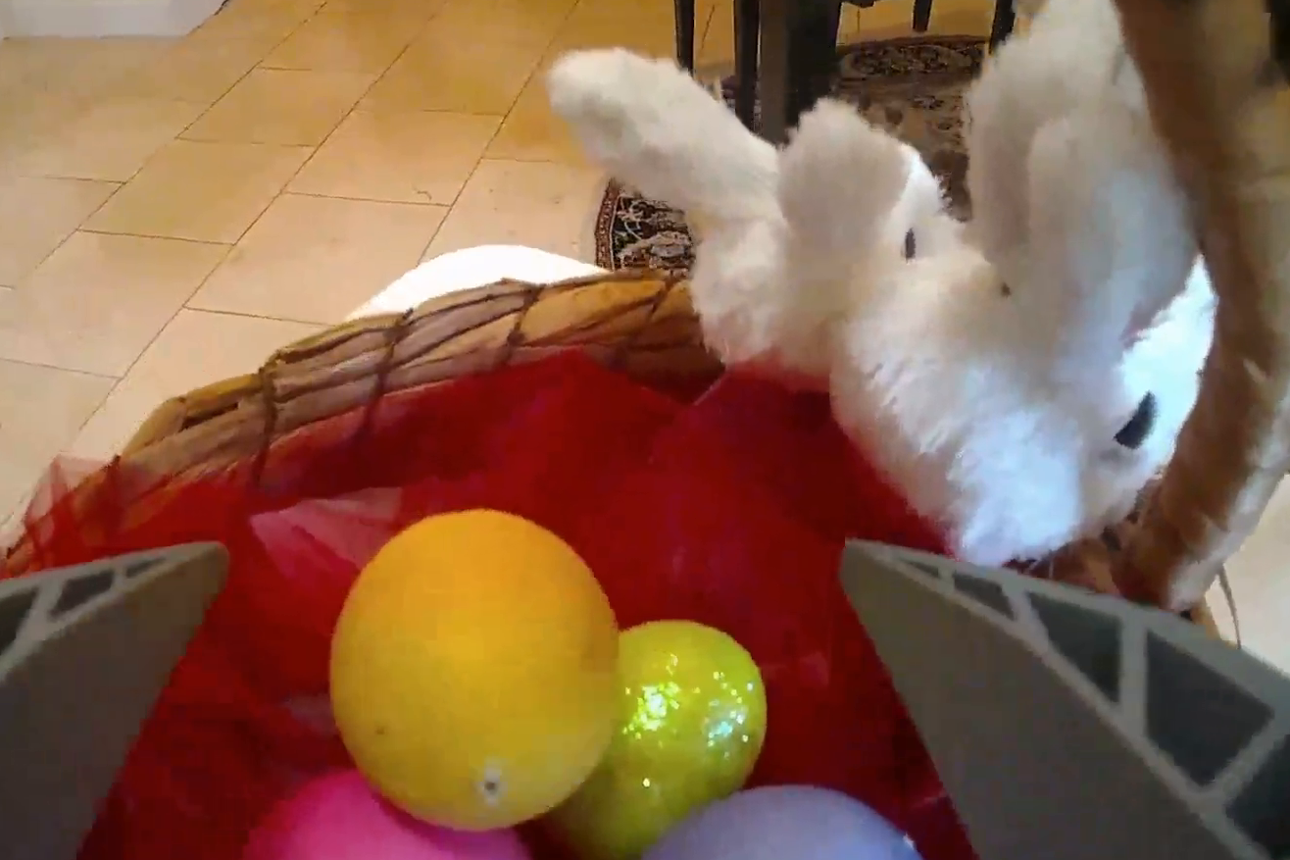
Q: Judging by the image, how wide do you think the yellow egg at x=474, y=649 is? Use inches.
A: 1.4
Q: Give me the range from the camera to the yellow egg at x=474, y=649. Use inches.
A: 4.4
